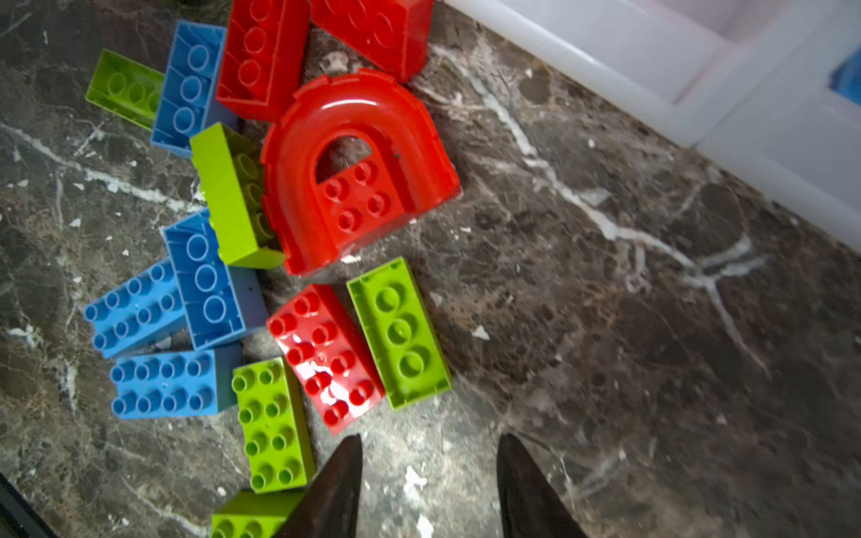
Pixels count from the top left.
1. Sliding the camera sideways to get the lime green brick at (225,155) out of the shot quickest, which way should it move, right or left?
Right
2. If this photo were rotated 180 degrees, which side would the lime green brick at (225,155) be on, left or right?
Right
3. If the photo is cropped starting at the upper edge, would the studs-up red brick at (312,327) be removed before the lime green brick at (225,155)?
No
